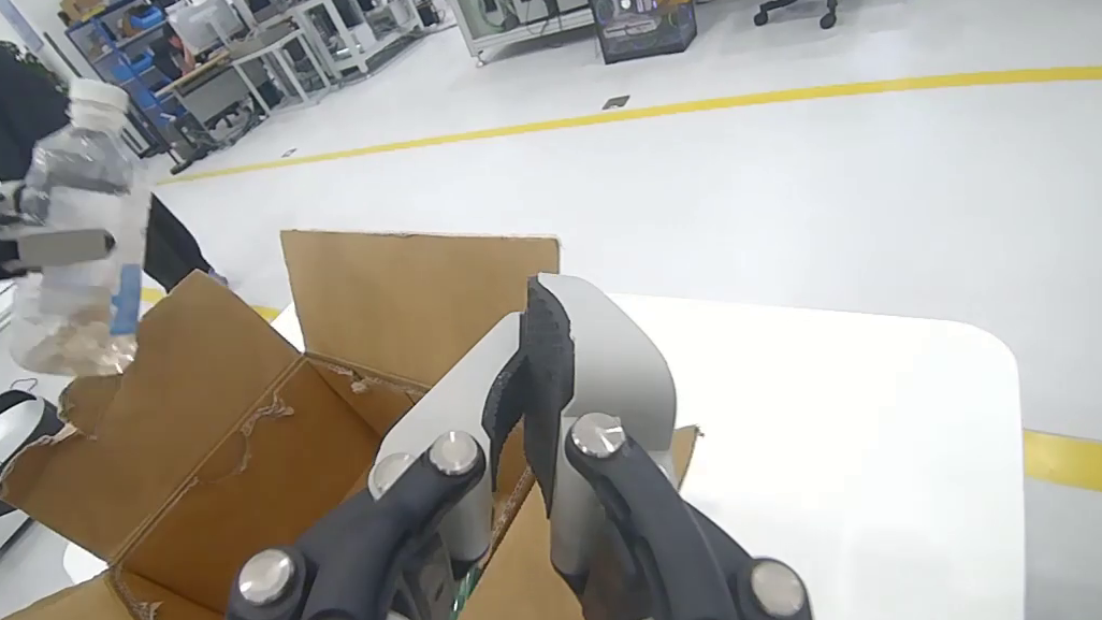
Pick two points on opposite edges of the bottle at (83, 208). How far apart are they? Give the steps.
Physical span ≈ 18.4 cm
Opposite edges: (68, 374), (95, 81)
Span in the image = √((95 - 68)² + (374 - 81)²) = 294 px
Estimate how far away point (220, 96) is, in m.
4.829
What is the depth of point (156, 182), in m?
4.719
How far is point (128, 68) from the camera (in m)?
4.901
